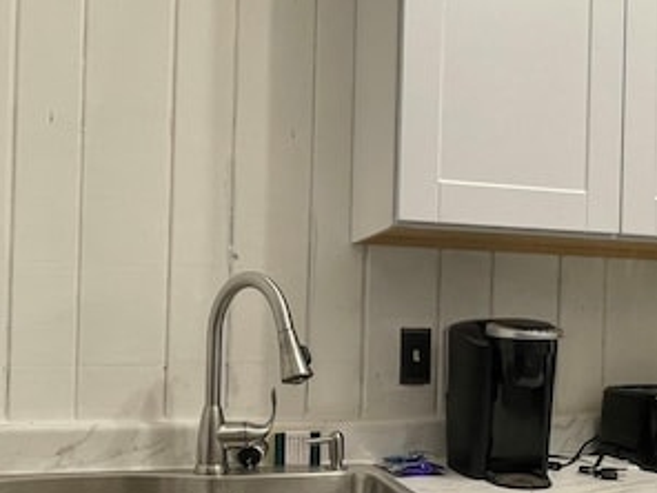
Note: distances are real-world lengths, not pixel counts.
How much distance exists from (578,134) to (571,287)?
44 centimetres

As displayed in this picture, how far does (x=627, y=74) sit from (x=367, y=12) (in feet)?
1.70

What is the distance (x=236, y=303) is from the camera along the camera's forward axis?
4.82 ft

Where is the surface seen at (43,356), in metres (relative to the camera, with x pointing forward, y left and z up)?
(1.37, 0.54, -0.21)

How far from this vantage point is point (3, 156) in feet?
4.61

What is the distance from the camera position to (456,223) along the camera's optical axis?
50.2 inches

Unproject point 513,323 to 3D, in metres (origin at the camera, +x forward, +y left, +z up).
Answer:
(1.33, -0.34, -0.14)

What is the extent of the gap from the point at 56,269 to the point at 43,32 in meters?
0.45

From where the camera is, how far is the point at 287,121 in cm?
154

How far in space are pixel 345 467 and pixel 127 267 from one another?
0.57m

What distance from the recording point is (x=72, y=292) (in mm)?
1402

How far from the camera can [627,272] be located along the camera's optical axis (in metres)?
1.68

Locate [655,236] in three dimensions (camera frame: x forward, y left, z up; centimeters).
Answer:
(137, -62, 2)

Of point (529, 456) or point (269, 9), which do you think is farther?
point (269, 9)

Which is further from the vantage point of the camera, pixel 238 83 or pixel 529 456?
pixel 238 83

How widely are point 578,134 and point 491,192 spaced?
0.20m

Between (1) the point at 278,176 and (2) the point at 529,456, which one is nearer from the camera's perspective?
(2) the point at 529,456

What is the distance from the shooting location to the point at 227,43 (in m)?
1.53

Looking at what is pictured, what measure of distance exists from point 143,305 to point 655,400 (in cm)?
103

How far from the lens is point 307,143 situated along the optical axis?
1546 mm

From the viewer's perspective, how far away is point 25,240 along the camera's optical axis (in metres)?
1.40
